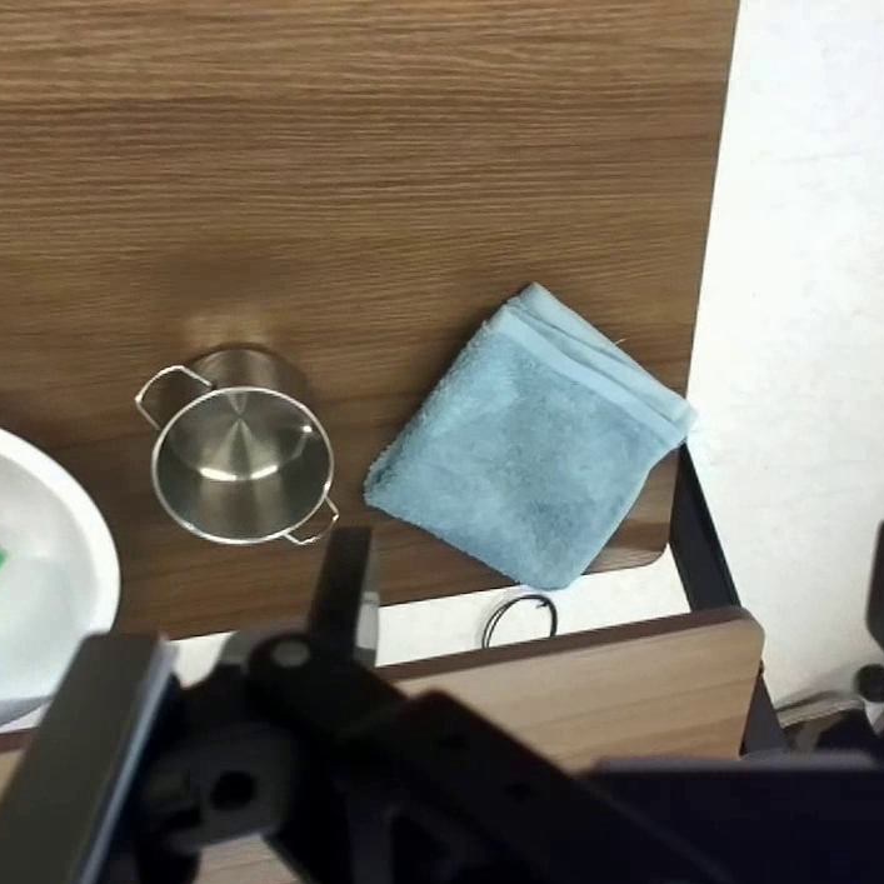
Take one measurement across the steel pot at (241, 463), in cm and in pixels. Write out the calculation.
Real size ≈ 11.6 cm
Opposite edges: (217, 351), (258, 543)
Size in the image = √((258 − 217)² + (543 − 351)²) = 196 px
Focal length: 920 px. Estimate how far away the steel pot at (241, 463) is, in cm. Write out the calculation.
Distance from the camera = focal length × real size / size in the image = 920 × 11.6 / 196 = 54.4 cm
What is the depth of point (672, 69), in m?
0.54
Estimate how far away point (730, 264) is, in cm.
145.5
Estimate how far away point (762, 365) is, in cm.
156.4
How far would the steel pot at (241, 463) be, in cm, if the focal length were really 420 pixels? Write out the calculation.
Distance from the camera = focal length × real size / size in the image = 420 × 11.6 / 196 = 24.9 cm
